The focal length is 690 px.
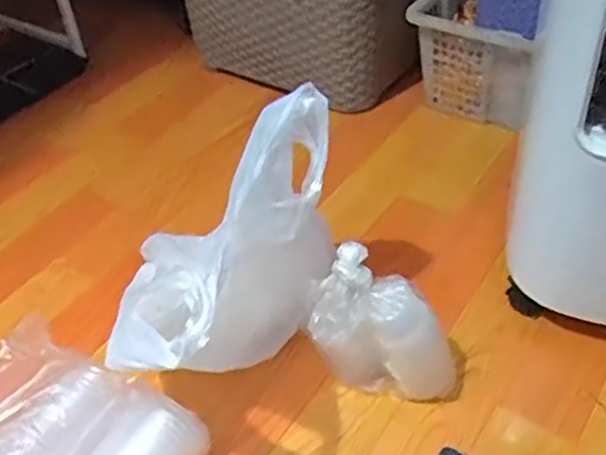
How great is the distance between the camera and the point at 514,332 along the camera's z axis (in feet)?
2.464

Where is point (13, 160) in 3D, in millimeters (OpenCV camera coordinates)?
(-466, -108, 1110)

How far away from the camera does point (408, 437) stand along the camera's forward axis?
2.201 ft

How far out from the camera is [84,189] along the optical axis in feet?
3.404

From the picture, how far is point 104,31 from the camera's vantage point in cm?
120.6

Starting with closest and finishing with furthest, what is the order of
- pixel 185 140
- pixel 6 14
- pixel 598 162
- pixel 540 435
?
pixel 598 162 < pixel 540 435 < pixel 185 140 < pixel 6 14

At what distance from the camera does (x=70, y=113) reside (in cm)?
119.8

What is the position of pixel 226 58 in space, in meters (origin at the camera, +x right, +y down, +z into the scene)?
(-0.126, -0.277, 1.133)

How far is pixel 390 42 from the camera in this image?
3.321 ft

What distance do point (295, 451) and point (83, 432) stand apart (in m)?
0.197

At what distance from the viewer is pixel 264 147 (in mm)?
599

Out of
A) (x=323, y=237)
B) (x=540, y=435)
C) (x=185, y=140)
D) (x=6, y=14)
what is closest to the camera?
(x=540, y=435)

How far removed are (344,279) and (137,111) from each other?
0.634 metres

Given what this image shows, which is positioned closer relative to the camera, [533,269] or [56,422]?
[56,422]

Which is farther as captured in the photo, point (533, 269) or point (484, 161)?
point (484, 161)

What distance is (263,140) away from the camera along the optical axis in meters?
0.605

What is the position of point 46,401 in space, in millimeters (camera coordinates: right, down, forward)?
(-231, 157, 622)

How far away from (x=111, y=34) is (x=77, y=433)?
800 mm

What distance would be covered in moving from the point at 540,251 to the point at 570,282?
4.2cm

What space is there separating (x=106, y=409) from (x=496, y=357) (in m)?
0.397

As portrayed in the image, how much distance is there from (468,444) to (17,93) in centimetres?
98.5

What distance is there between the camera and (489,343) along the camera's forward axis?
0.752 meters
